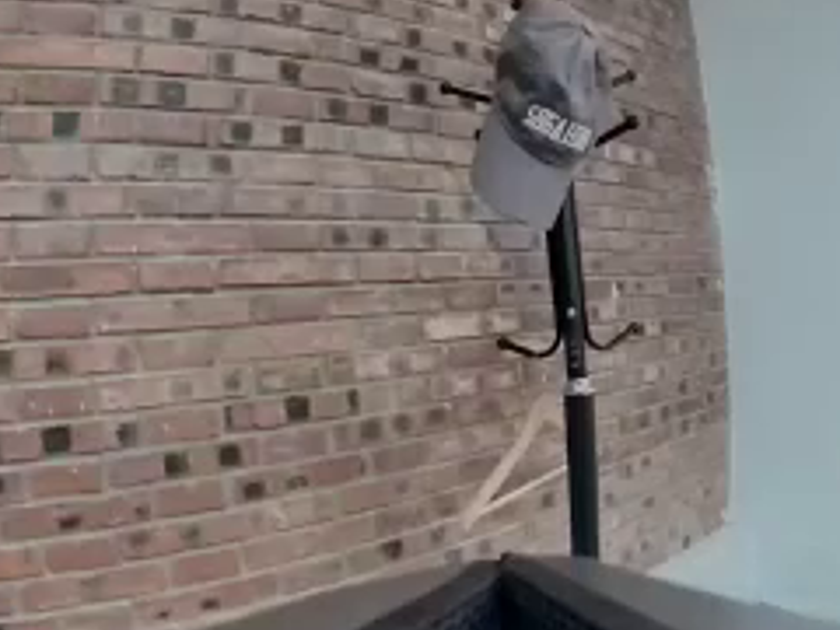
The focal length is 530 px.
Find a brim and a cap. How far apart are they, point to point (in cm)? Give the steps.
Brim: at (512, 183), depth: about 61.4 cm
Cap: at (551, 113), depth: about 57.4 cm
Offset across the image: about 8.4 cm
Depth offset = 61.4 - 57.4 = 4.0 cm
Total distance = sqrt(offset across the image^2 + depth offset^2) = sqrt(8.4^2 + 4.0^2) = 9.3 cm
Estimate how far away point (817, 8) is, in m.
1.33
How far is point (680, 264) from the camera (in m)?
1.53
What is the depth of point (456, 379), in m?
1.06
